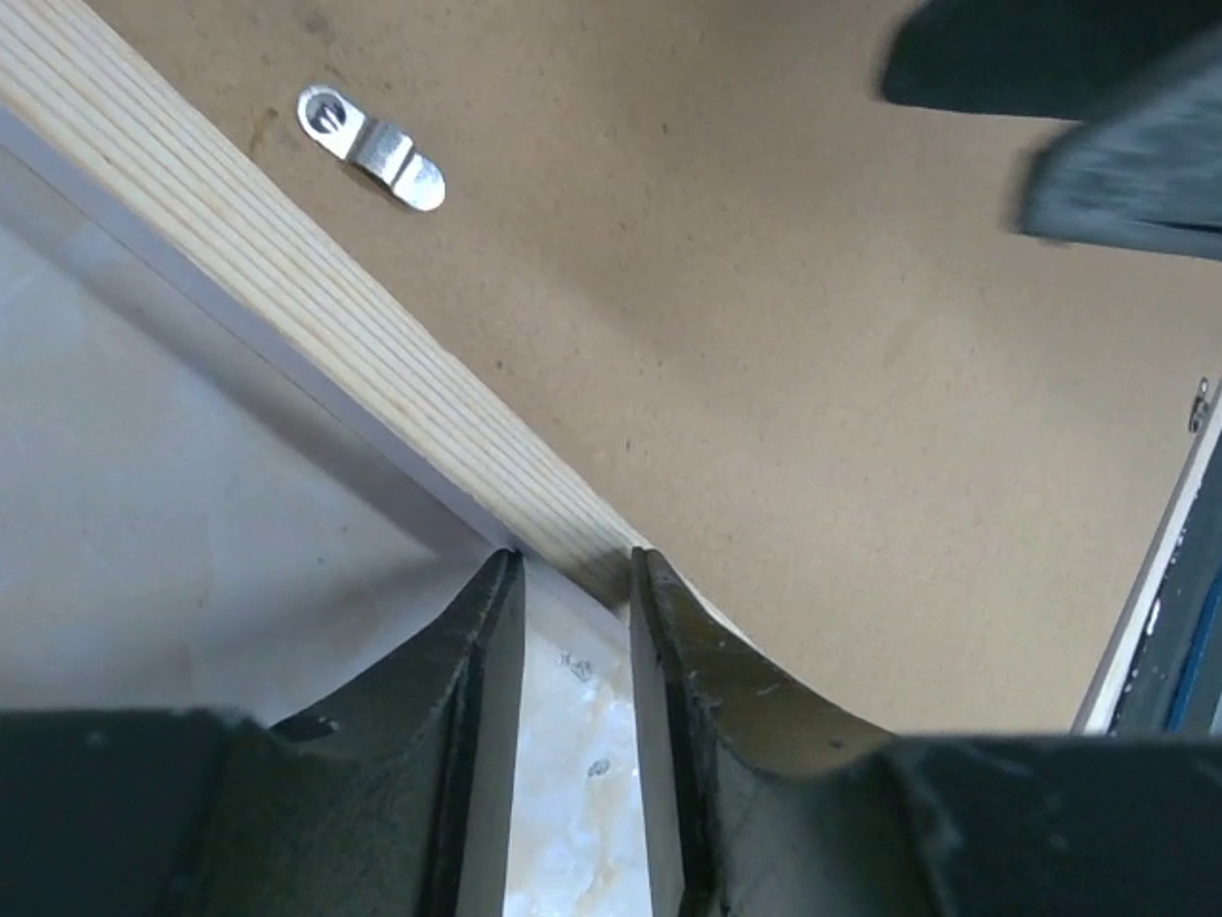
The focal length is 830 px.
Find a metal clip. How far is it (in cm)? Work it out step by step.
Pixel: (361, 138)
Opposite edges: (300, 95), (444, 195)
Span in pixels = √((444 − 300)² + (195 − 95)²) = 175 px
Real span ≈ 2.5 cm
Distance = focal length × real span / span in pixels = 830 × 2.5 / 175 = 11.9 cm
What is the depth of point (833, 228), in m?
0.194
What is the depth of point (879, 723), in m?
0.236
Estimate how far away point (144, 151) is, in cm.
9.7
